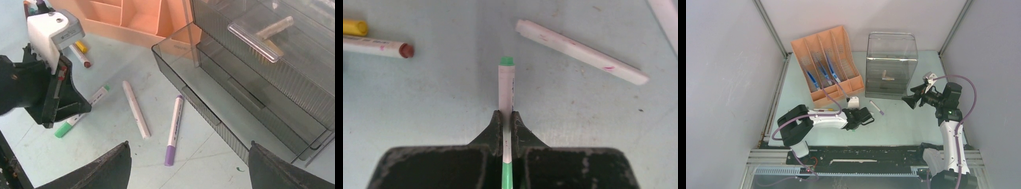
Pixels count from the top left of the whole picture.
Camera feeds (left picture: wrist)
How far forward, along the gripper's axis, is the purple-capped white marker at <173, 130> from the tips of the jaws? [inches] 6.2 in in the pointing direction.
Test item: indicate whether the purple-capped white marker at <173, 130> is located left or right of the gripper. From what I can see, left.
